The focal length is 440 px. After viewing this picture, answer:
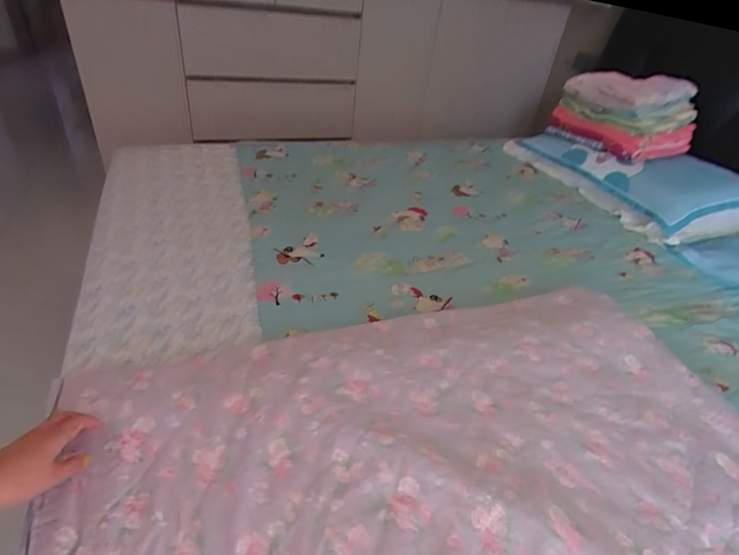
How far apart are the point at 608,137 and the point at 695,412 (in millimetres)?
1139

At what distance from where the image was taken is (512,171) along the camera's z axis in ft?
5.094

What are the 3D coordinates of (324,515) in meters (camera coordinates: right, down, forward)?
(-0.053, 0.277, 0.509)

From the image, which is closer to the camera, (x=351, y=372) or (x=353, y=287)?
(x=351, y=372)

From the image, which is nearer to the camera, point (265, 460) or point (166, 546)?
point (166, 546)

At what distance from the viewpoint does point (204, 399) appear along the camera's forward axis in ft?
2.007

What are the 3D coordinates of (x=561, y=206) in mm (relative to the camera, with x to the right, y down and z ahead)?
(617, -228, 1406)

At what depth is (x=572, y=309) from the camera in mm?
850

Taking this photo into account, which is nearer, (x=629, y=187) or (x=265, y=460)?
(x=265, y=460)

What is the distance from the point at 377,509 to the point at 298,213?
0.819 meters

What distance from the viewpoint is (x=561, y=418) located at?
0.644m

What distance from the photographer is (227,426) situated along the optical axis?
1.924ft

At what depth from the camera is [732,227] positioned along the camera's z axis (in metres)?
1.323

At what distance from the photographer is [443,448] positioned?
580 mm

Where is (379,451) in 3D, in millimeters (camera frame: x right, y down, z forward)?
(13, 227, 569)

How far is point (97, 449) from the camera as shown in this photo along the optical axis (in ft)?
1.769

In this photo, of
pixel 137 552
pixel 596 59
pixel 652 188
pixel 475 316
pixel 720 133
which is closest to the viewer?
pixel 137 552

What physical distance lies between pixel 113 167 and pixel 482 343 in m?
1.158

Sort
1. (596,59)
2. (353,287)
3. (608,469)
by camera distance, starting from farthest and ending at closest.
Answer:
(596,59)
(353,287)
(608,469)

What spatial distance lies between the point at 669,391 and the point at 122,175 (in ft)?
4.554

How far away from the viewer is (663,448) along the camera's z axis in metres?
0.631

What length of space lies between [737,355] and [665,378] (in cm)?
32.4

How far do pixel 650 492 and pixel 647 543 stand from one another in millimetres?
78
